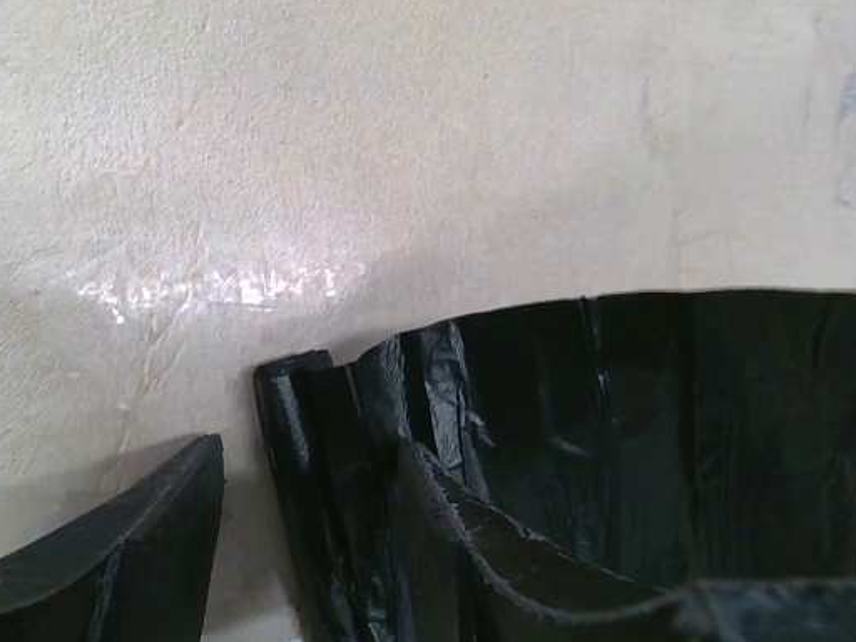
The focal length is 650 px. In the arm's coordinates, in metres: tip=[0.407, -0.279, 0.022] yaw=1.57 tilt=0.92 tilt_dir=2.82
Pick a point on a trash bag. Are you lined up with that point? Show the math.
Trash bag: at (574, 517)
Going straight down, the gripper lands at: (300, 451)
Offset right in the image ~ 0.079 m
Offset up in the image ~ -0.022 m
Image right, in the arm's axes = (cos(yaw), sin(yaw)) = (cos(1.57), sin(1.57)) = (0.001, 1.000)
Image up, in the arm's axes = (-sin(yaw), cos(yaw)) = (-1.000, 0.001)
Move = offset right * image right + offset up * image up = 0.079 * (0.001, 1.000) + (-0.022) * (-1.000, 0.001) = (0.022, 0.079) m
Goal = tip + move = (0.407, -0.279) + (0.022, 0.079) = (0.429, -0.200) m
Distance to move = sqrt(0.022**2 + 0.079**2) = 0.082 m
Lined up (within 0.02 m)? 0.082 >= 0.02, so no
